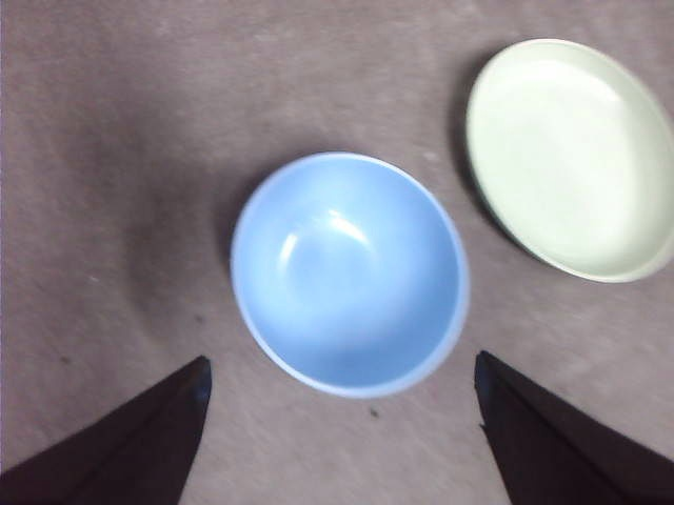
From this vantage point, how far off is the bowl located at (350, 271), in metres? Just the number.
0.314
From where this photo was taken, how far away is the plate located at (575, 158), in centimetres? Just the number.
39.9
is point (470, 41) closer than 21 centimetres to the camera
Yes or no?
no
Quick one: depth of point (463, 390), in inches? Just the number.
13.0
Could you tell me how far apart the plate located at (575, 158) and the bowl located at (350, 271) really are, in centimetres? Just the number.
22.6
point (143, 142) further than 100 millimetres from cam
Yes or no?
yes
